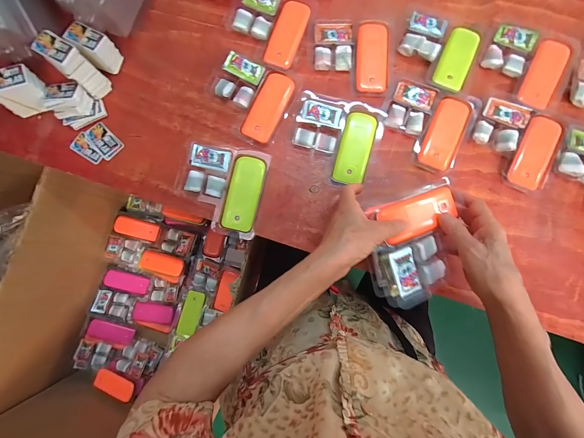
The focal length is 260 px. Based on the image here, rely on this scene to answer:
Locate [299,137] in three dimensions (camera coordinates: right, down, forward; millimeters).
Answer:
(11, -119, 376)

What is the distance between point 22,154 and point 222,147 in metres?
0.32

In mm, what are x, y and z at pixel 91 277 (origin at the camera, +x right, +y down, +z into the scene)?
(-485, 141, 621)

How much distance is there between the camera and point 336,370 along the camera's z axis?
24.4 cm

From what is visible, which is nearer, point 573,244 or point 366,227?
point 366,227

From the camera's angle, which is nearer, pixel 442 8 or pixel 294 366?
pixel 294 366

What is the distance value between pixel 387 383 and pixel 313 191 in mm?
247

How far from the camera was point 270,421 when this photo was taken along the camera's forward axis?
0.682ft

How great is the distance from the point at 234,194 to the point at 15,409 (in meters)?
0.63

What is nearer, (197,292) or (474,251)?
(474,251)

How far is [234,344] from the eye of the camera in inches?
9.49

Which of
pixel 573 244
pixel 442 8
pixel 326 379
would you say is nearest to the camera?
pixel 326 379

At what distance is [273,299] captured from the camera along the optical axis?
24.8 centimetres

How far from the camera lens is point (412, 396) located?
24.0cm

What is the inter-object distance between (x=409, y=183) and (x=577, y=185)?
241mm

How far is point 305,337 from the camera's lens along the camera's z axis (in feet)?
1.24

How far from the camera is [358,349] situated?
26.5 centimetres

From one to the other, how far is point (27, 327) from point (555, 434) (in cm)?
80.9

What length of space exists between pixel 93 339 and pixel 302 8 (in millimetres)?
839

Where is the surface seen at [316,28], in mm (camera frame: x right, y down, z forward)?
(38, -295, 396)

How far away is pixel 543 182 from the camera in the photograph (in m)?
0.36

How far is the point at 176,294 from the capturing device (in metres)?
0.66

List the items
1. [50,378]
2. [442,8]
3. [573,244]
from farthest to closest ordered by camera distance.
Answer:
[50,378] > [442,8] > [573,244]
